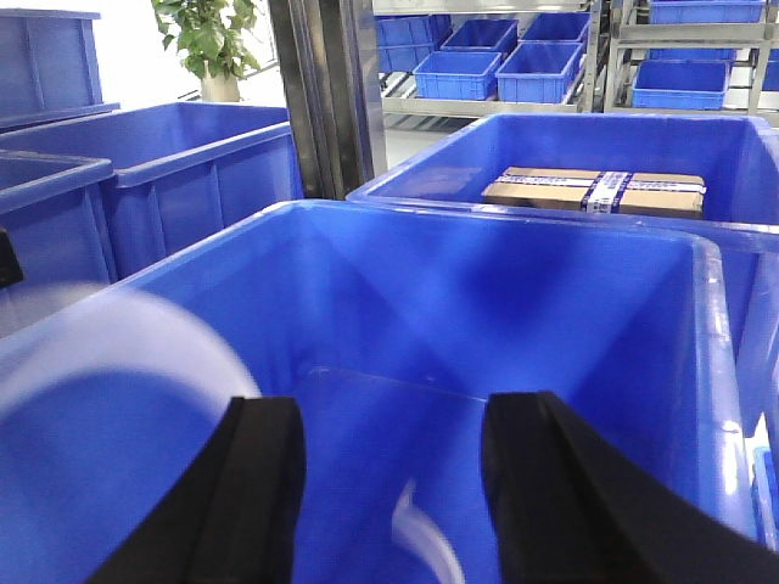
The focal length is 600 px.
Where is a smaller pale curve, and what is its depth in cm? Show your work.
Position in the image: (420, 540)
Edge pixels: (407, 549), (439, 530)
Apparent size = sqrt((439 - 407)**2 + (549 - 530)**2) = 37 px
True size ~ 2.4 cm
Distance from the camera = focal length * true size / apparent size = 600 * 2.4 / 37 = 38.9 cm
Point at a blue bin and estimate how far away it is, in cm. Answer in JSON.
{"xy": [487, 293], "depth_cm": 45.9}
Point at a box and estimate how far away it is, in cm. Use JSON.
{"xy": [597, 190], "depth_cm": 76.7}
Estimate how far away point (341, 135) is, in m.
0.756
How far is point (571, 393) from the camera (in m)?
0.460
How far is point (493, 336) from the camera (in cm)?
47.2
